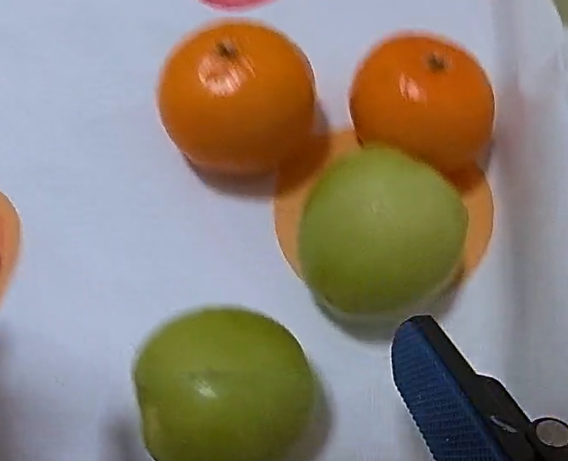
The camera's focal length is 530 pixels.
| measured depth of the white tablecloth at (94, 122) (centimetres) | 22.3 |
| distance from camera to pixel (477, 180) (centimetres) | 20.9 |
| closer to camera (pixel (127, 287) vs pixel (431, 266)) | pixel (431, 266) |
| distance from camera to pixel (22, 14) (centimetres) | 25.9 |
